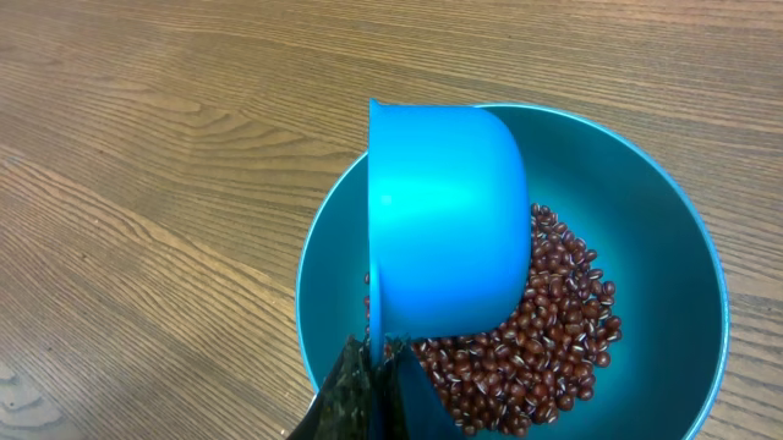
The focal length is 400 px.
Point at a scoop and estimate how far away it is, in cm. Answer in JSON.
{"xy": [447, 185], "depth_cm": 10.7}
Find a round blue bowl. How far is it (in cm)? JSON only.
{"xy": [609, 191], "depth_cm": 19.0}
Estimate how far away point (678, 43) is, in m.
0.287
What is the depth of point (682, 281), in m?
0.157
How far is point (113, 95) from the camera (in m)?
0.437
